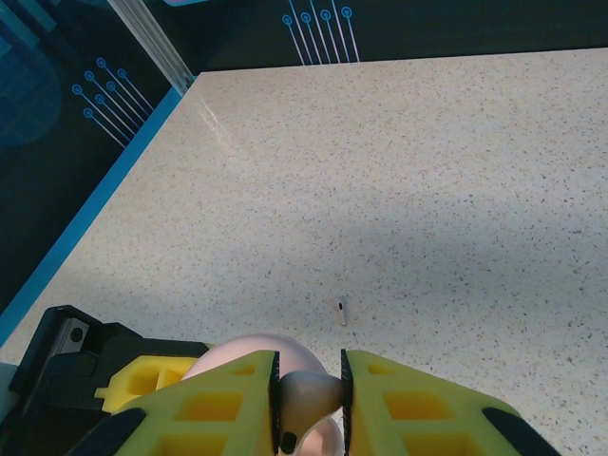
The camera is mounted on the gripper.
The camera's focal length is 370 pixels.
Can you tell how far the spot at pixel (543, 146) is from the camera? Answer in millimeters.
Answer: Looks like 429 mm.
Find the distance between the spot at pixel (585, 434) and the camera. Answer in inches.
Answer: I'd estimate 11.2 in.
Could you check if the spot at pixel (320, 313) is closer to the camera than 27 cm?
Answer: No.
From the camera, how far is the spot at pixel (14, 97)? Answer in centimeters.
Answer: The camera is 60.1 cm from the spot at pixel (14, 97).
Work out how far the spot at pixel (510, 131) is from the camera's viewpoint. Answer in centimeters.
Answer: The depth is 45.5 cm.
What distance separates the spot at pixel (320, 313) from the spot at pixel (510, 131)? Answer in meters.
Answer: Looks like 0.322 m.
